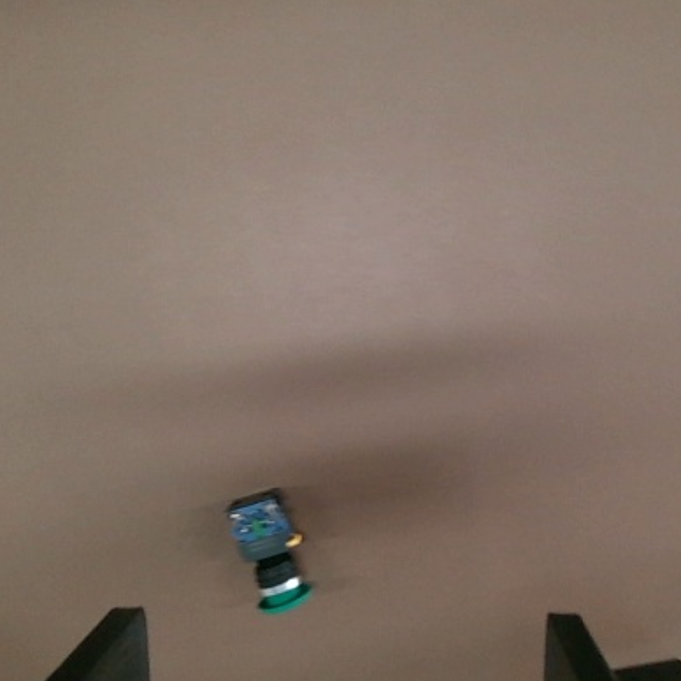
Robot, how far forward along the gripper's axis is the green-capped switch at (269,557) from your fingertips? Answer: The along-axis distance from the fingertips to the green-capped switch at (269,557) works out to 29.1cm.
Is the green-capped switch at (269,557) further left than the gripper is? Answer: yes
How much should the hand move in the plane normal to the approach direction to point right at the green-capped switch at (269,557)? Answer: The sideways and vertical offset from the gripper's axis to the green-capped switch at (269,557) is 7.4cm left and 9.3cm down.
